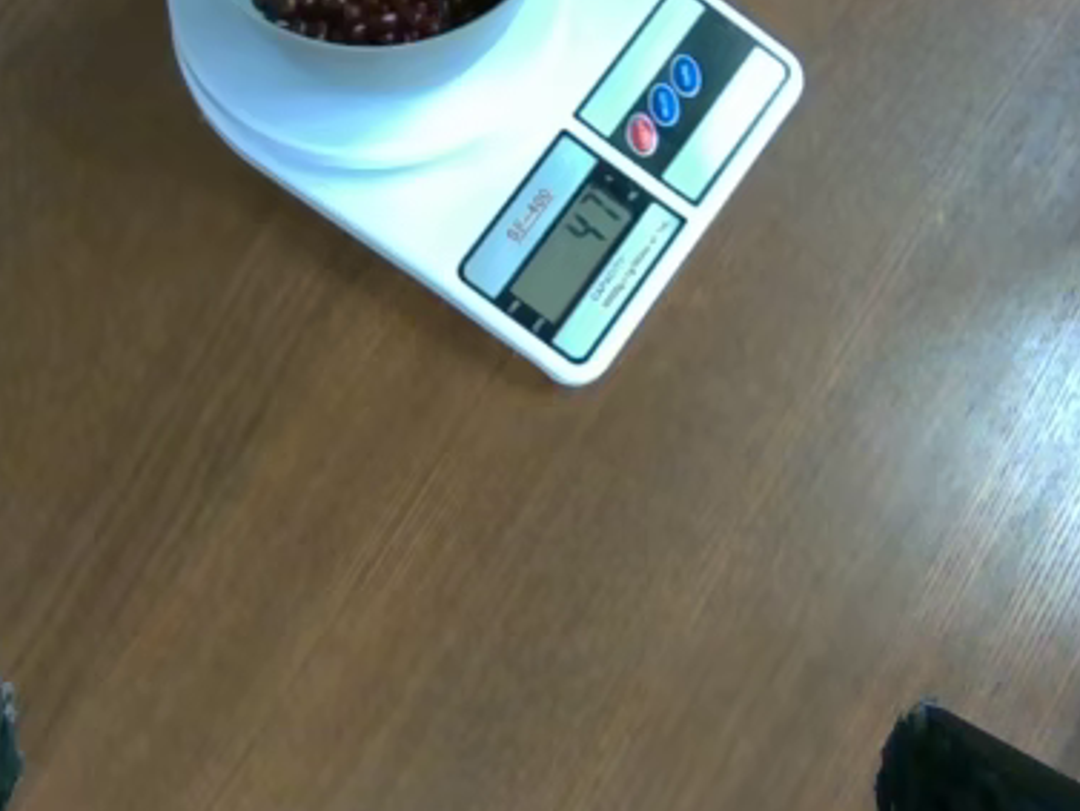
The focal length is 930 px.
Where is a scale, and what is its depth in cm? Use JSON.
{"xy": [534, 179], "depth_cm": 33.0}
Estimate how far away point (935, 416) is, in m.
0.336
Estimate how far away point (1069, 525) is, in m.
0.328
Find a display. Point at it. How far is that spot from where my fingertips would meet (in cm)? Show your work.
Where the fingertips would meet: at (454, 749), depth: about 9.5 cm
Display: at (597, 219), depth: about 33.1 cm
Ahead = object depth - fingertip depth = 33.1 - 9.5 = 23.6 cm
Right of the fingertips: about 4.9 cm
Down from the fingertips: about -10.5 cm
Total distance = sqrt(ahead^2 + right^2 + down^2) = sqrt(23.6^2 + 4.9^2 + (-10.5)^2) = 26.3 cm
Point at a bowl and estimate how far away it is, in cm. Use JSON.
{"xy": [376, 64], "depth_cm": 28.0}
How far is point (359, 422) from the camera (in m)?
0.337
